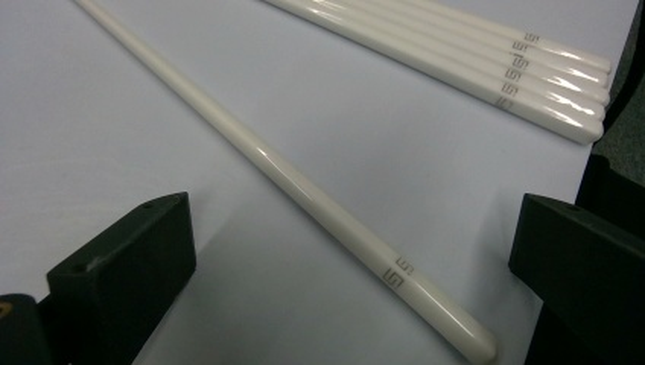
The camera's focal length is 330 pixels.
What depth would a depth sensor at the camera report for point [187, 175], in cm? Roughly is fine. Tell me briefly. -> Looks like 11 cm.
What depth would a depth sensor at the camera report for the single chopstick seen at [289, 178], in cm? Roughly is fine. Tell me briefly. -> Looks like 11 cm.
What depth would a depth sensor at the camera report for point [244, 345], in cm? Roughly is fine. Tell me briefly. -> Looks like 9 cm.
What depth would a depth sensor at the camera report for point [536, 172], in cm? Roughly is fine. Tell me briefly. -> Looks like 11 cm.
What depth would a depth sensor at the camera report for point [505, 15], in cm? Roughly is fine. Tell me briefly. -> Looks like 14 cm.
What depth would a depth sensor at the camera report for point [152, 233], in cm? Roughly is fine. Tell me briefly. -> Looks like 7 cm.
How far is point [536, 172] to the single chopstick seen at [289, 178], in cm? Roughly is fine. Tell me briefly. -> Close to 8 cm.
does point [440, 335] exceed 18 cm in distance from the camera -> no
